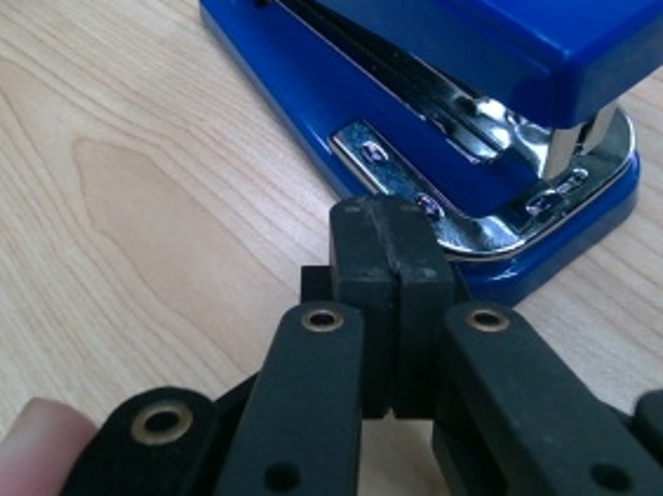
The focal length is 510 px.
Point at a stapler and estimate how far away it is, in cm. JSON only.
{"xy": [443, 52], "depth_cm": 7.9}
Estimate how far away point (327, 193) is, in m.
0.126
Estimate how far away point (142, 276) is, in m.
0.120
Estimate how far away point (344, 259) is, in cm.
7.9
